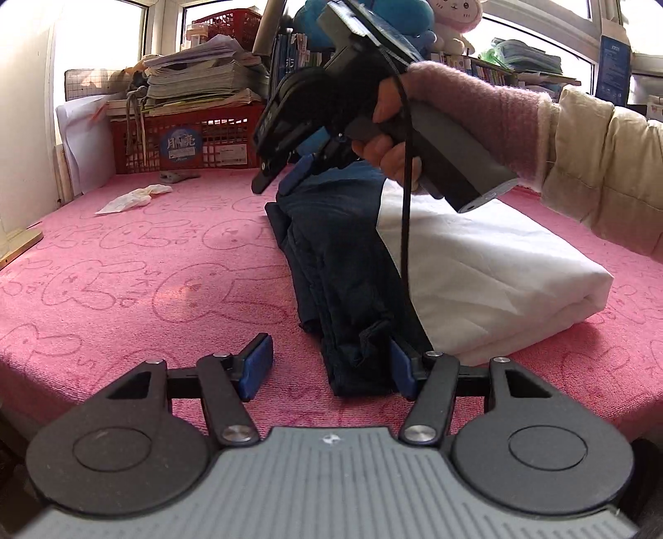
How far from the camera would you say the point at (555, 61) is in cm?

Roughly 52.7 centimetres from the viewpoint.

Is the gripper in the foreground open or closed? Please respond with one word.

Open

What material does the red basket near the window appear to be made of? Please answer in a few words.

It appears to be plastic

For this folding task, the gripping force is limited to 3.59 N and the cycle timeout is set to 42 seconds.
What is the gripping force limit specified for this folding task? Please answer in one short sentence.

The gripping force limit is 3.59 N.

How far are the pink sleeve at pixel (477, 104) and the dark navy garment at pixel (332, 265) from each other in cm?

Roughly 11.4 centimetres in a straight line.

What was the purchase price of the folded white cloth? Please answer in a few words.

Cannot be determined from the photo

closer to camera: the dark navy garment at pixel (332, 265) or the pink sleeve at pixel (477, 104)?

The pink sleeve, I think.

